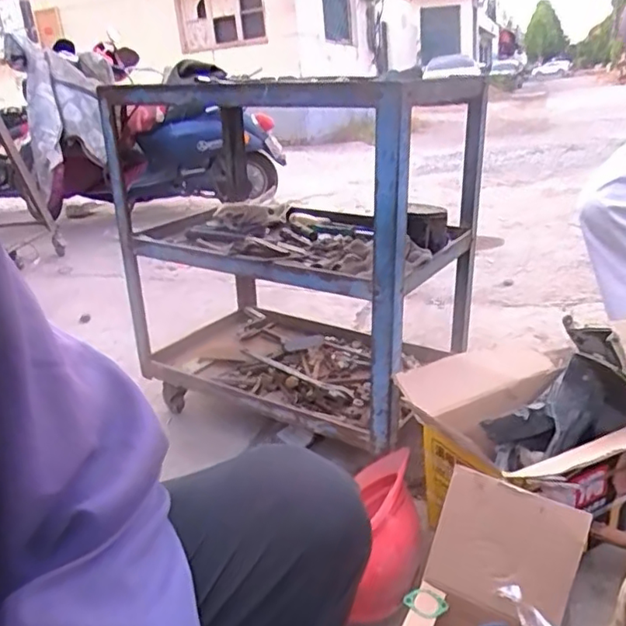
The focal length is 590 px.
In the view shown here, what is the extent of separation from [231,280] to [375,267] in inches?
47.53

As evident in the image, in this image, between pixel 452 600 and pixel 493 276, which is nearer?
pixel 452 600

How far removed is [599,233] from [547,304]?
522mm

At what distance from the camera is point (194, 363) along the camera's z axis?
53.15 inches

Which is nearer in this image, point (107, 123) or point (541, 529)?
point (541, 529)

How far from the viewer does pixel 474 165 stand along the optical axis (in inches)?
44.72

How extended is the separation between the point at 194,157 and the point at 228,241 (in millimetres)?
1709

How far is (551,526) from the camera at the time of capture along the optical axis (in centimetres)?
67.1

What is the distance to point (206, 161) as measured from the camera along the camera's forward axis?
274.5 cm

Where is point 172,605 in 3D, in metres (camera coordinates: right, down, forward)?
(-0.083, 0.173, 0.351)

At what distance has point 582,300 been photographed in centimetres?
172.4

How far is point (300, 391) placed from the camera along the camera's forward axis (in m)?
1.203

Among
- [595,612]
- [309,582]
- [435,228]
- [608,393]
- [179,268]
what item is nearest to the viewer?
[309,582]

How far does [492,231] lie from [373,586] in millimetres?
2075

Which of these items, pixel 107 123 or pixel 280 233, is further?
pixel 280 233

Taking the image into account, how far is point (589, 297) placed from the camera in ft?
5.622

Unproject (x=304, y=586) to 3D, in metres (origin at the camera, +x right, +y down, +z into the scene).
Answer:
(-0.006, 0.187, 0.406)

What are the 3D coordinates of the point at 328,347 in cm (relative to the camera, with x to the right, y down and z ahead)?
(3.7, 8.1, 138.9)

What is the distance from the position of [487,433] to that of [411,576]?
0.282 meters

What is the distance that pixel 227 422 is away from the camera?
120.1 centimetres

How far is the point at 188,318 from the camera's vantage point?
69.73 inches

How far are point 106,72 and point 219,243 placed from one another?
1.805 meters

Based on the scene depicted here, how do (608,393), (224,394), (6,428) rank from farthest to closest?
(224,394), (608,393), (6,428)
